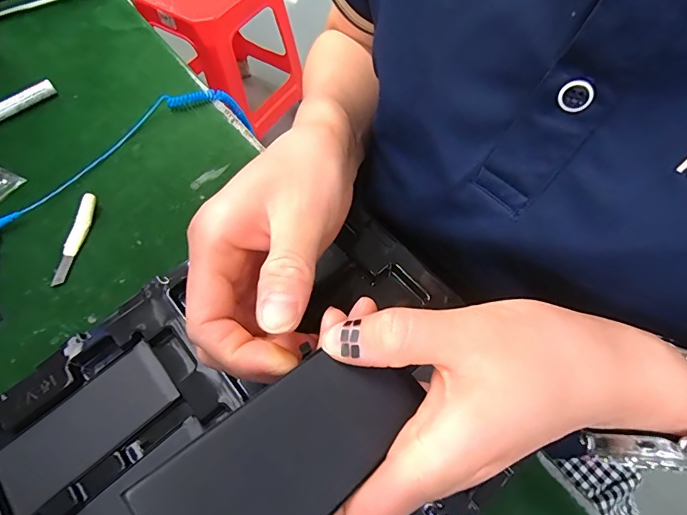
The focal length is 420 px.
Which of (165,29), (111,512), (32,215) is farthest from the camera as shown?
(165,29)

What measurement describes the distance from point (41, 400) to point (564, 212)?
0.951ft

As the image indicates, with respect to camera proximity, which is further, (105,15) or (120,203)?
(105,15)

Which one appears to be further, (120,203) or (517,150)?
(120,203)

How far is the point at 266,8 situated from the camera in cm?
112.3

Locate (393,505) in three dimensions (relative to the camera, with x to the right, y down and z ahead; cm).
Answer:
(1.6, 7.8, 13.4)

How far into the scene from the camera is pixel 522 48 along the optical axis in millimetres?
171

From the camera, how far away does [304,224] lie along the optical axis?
17.8cm

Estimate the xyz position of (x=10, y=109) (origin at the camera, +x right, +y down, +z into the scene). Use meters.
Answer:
(-0.356, -0.158, 0.443)

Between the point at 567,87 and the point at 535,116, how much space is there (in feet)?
0.05

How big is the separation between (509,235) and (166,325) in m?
0.20

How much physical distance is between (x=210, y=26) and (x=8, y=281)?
868 millimetres

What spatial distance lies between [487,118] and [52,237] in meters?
0.38

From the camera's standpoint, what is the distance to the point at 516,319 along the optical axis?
0.15m

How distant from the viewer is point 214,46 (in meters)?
1.02

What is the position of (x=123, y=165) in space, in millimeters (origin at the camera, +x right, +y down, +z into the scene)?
(-216, -90, 411)

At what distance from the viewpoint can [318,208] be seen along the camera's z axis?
0.18 m

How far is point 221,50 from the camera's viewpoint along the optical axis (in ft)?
3.39

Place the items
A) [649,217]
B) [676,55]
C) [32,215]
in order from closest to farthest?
[676,55] → [649,217] → [32,215]

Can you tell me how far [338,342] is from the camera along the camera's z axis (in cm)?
15.7

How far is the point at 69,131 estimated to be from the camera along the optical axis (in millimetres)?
435

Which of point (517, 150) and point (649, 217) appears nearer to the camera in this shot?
point (649, 217)

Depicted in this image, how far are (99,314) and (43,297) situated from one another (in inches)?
2.10
